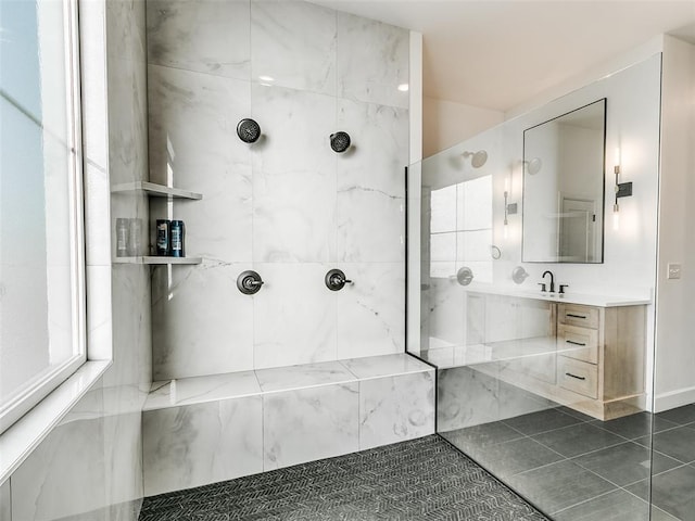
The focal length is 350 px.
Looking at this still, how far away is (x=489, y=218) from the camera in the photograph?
6.27ft

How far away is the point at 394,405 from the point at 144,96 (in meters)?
2.24

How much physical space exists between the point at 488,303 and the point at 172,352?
5.90ft

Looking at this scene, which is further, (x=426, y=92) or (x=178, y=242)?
(x=426, y=92)

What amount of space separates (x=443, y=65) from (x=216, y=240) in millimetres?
2441

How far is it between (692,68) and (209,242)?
356 centimetres

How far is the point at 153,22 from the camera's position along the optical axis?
6.42 ft

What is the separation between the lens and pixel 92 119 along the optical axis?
1151mm

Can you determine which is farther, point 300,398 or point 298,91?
point 298,91

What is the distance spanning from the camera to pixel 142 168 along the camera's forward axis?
5.83 ft

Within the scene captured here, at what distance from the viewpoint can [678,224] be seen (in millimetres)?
2020

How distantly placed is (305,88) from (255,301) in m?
1.39

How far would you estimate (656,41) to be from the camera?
8.48 ft

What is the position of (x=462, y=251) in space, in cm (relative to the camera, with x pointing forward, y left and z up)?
(216, -70, 6)

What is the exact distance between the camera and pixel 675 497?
65.7 inches

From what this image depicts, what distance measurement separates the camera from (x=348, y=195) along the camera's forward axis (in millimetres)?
2398

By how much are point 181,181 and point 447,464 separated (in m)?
2.16

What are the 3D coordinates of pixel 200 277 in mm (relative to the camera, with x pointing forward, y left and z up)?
(2047, 850, -97)

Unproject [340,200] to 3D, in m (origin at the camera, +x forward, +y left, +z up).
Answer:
(2.38, 0.05, 0.40)

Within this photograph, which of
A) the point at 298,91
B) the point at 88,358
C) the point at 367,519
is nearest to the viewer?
the point at 88,358

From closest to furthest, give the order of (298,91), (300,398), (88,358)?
(88,358), (300,398), (298,91)

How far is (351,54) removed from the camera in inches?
94.6

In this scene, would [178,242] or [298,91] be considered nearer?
[178,242]
